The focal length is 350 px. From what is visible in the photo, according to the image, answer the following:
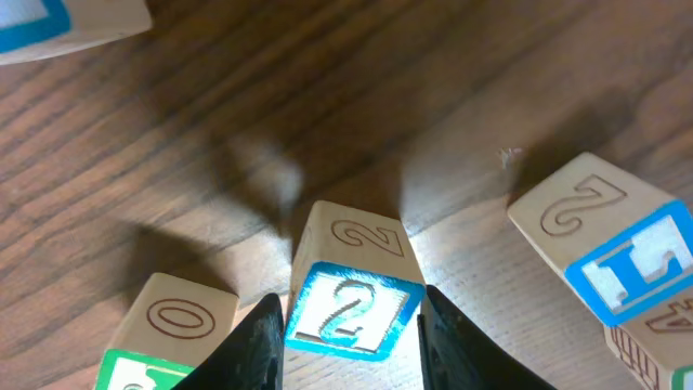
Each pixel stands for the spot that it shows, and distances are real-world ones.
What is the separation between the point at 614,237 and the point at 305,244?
0.250 ft

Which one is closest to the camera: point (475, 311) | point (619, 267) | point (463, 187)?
point (619, 267)

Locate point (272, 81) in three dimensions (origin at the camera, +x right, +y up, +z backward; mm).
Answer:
(-19, 29, -92)

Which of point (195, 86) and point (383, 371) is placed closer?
point (195, 86)

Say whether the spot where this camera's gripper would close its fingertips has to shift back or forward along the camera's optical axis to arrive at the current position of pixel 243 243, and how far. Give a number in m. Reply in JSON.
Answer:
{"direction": "forward", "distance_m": 0.018}

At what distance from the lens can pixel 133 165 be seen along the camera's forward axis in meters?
0.100

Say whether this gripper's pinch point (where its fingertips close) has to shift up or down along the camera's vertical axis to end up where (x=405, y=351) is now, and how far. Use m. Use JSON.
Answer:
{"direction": "down", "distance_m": 0.028}

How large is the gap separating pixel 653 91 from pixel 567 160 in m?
0.028

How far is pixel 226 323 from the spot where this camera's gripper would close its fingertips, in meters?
0.042

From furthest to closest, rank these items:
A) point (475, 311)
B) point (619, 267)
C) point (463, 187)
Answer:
point (475, 311), point (463, 187), point (619, 267)

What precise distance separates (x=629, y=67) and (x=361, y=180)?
0.080 metres

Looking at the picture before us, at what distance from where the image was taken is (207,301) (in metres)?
0.115

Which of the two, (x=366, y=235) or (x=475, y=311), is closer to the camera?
(x=366, y=235)

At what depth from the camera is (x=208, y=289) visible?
0.388 feet

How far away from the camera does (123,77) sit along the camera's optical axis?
0.293 feet

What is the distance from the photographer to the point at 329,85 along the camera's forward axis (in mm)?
93

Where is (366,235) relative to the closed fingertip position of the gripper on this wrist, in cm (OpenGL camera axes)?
(0.7, 2.3, -0.4)

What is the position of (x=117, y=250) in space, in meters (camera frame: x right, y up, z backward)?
(-0.072, -0.018, -0.112)

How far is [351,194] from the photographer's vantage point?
108 mm

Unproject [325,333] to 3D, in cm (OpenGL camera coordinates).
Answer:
(-0.5, -3.6, -9.0)

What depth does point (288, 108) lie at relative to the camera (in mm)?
95

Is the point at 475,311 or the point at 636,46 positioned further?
the point at 475,311

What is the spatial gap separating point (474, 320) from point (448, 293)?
0.019 meters

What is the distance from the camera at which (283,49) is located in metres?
0.089

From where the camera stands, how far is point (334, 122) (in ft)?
0.320

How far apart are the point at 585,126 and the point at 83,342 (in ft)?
0.603

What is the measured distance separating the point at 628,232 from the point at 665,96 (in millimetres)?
48
